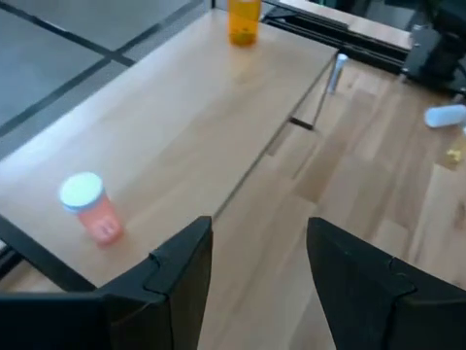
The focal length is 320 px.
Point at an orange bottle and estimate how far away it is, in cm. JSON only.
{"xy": [238, 17], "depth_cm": 39.5}
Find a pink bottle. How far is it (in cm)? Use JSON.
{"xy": [84, 199], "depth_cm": 19.4}
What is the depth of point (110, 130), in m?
0.316
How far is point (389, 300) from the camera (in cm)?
6.2
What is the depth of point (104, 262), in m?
0.235
